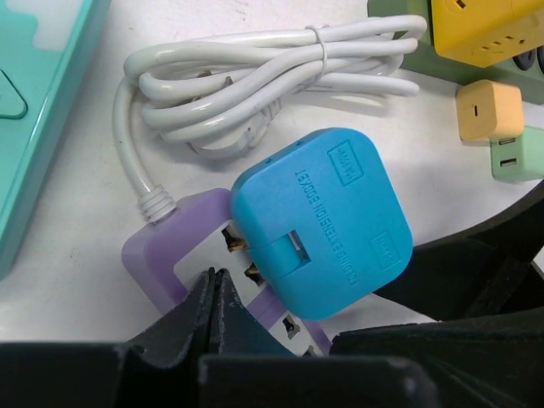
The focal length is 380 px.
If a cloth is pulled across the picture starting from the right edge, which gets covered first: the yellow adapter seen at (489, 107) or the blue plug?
the yellow adapter
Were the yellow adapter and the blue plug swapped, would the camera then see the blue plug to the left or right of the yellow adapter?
right
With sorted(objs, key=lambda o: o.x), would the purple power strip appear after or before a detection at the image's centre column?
before
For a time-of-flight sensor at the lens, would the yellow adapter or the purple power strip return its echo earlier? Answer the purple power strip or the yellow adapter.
the purple power strip
